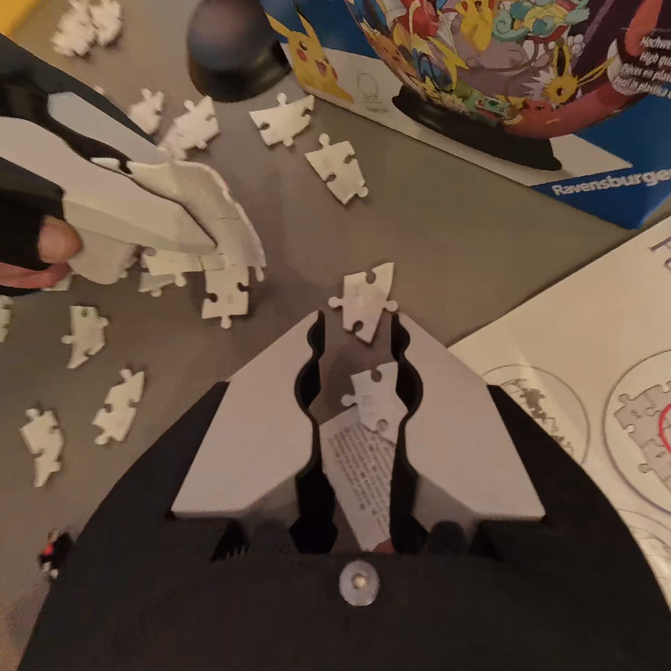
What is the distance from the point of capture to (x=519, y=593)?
4.5 cm

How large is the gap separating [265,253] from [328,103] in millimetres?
95

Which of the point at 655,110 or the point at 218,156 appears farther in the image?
the point at 218,156

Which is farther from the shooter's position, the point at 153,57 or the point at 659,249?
the point at 153,57

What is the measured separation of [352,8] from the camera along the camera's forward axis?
13.5 cm

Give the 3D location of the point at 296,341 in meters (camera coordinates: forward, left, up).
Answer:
(0.112, 0.012, -0.003)

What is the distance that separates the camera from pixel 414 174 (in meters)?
0.176

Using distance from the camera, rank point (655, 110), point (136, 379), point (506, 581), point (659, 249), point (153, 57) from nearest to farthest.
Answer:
point (506, 581) < point (655, 110) < point (659, 249) < point (136, 379) < point (153, 57)

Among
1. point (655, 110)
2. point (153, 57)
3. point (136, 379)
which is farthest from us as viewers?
point (153, 57)

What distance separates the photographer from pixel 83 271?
0.180 meters

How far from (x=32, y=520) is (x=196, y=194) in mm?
216

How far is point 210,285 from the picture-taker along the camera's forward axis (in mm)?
202

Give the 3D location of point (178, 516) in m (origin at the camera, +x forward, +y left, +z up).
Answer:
(0.063, 0.029, -0.033)

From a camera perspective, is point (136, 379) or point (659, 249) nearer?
point (659, 249)

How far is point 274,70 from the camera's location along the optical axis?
215 millimetres

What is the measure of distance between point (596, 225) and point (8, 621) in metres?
0.372

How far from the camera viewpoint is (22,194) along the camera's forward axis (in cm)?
13.8

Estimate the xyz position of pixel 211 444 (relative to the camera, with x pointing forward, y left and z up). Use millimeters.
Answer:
(76, 27, -25)

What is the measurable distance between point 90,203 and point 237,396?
0.112 m

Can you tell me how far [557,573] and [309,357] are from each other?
75mm

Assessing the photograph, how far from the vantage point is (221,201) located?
148mm

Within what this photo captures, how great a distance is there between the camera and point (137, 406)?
0.203 meters

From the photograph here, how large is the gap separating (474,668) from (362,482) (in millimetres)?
117
